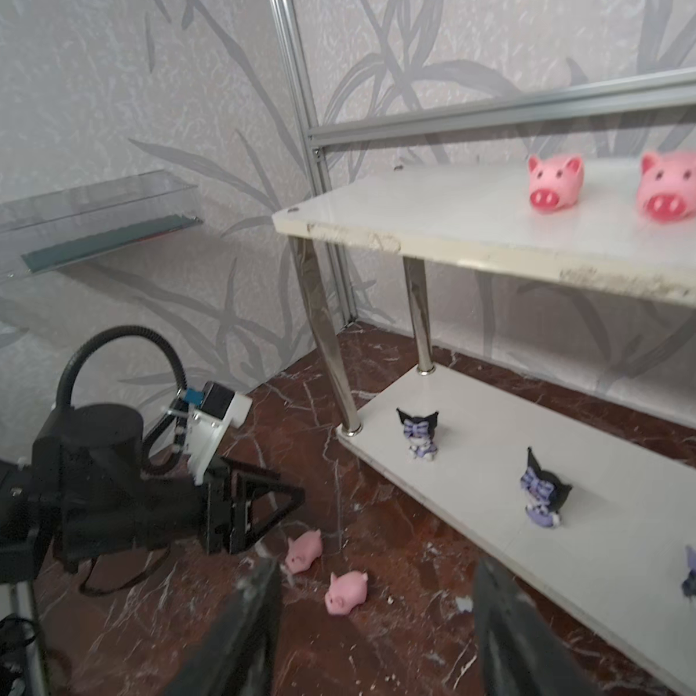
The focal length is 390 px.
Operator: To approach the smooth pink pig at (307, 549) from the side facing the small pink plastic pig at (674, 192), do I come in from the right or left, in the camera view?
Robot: Right.
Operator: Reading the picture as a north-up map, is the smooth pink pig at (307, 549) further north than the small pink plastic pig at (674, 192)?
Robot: No.
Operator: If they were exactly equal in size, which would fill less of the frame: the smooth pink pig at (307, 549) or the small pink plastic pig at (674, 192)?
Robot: The smooth pink pig.
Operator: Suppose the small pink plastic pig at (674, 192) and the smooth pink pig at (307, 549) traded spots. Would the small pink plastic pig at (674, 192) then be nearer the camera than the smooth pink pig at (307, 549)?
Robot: No.
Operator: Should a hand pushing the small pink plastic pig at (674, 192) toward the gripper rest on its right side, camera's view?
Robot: Yes.
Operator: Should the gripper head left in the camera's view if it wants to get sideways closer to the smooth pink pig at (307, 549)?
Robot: Yes.
